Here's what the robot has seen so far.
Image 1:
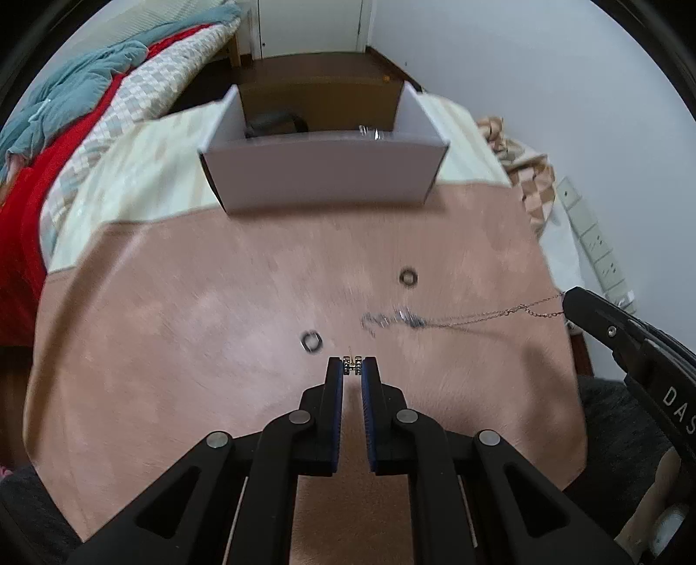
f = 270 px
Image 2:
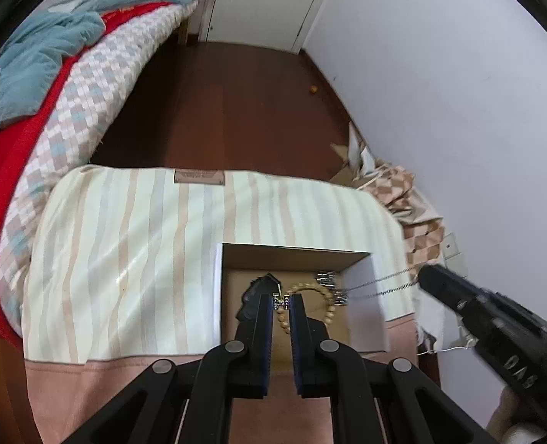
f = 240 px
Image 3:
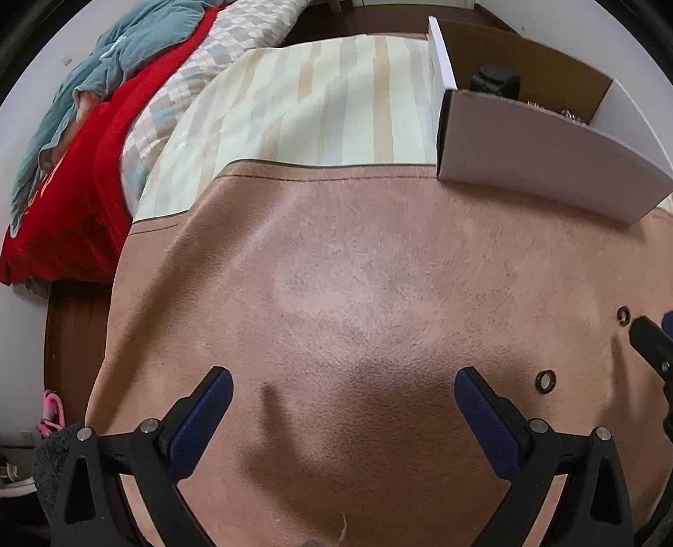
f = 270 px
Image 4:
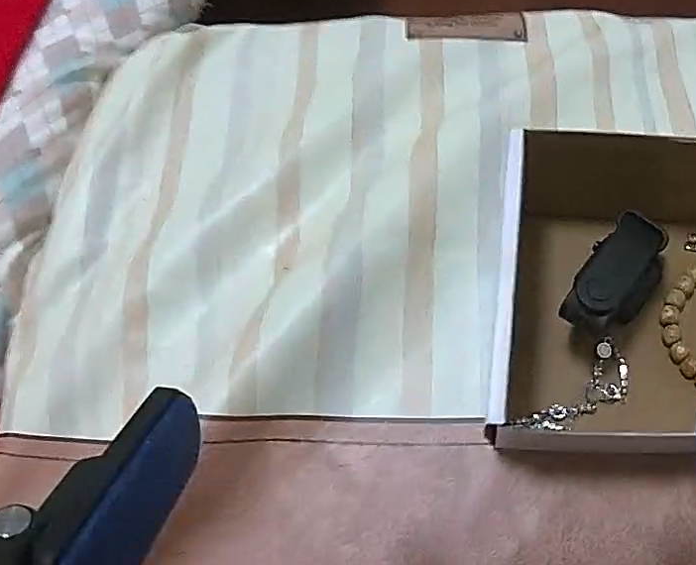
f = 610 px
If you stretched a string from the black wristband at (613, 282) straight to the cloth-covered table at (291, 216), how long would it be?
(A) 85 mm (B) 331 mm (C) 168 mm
C
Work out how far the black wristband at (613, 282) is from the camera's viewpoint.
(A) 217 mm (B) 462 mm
A
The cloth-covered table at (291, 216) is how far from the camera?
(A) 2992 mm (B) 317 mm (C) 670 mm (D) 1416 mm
B
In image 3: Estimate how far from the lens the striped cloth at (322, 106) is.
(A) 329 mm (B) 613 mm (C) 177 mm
C
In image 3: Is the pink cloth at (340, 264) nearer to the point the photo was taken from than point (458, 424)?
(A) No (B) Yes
A
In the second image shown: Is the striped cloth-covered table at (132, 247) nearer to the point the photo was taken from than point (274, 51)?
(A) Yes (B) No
A
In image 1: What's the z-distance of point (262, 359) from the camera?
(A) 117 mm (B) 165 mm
B
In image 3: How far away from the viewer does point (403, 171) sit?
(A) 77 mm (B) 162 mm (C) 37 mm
B
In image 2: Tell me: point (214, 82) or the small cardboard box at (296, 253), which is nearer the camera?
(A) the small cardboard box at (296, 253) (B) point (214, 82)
A
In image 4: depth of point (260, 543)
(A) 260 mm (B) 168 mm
A
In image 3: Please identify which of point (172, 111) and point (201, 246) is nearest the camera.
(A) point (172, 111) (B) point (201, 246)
B
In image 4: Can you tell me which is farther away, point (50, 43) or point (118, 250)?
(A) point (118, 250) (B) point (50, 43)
B
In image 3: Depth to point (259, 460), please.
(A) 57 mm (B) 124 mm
B
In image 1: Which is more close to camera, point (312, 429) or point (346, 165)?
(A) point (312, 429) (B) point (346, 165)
A
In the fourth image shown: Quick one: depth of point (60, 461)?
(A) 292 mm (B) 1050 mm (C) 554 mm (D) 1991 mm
A
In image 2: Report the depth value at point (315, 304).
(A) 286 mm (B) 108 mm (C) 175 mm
A
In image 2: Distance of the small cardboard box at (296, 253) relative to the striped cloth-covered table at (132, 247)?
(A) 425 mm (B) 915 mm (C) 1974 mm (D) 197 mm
D
